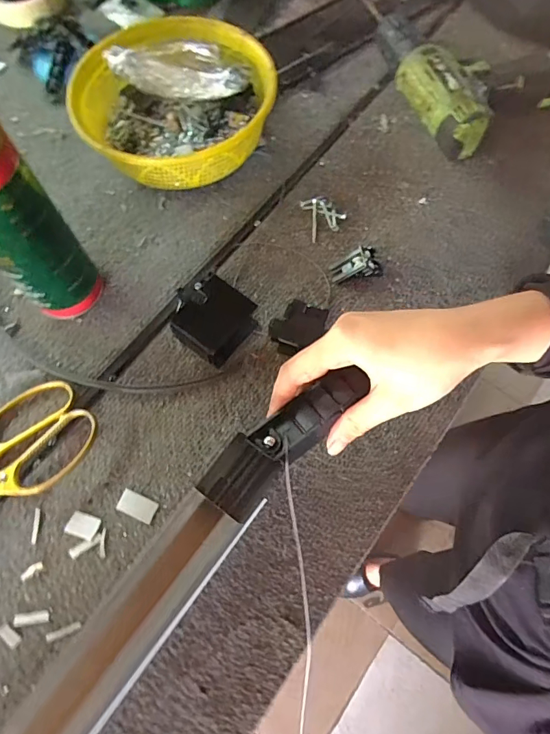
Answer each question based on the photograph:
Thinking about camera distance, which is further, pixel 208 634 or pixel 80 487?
pixel 80 487

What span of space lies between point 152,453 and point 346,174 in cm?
34.4

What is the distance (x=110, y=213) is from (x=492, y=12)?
19.55 inches

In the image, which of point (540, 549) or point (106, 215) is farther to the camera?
point (106, 215)

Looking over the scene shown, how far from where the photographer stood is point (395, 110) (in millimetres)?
504

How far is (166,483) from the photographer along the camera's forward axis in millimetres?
358

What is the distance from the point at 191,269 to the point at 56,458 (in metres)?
0.206

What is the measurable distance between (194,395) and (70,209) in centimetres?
24.1

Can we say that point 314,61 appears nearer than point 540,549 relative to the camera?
No

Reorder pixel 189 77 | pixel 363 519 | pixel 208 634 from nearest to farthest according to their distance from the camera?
pixel 208 634
pixel 363 519
pixel 189 77

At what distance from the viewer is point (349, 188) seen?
46.7cm

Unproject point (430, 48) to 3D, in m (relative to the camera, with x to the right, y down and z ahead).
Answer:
(0.158, -0.324, 0.467)

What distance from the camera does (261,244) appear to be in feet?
1.452

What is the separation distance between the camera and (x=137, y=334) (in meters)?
0.405

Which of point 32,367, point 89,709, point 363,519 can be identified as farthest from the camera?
point 32,367

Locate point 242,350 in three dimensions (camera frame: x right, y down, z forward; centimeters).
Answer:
(-3.0, -1.5, 40.1)

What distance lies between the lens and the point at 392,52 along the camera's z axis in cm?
50.1

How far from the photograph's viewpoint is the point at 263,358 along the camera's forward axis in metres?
0.400

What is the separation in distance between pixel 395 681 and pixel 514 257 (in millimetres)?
1104

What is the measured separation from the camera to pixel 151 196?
18.39 inches

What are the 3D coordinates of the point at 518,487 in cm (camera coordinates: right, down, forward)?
(22.4, 11.1, 40.6)

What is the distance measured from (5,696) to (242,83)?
54.9cm

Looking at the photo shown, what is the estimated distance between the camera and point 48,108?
1.709 feet
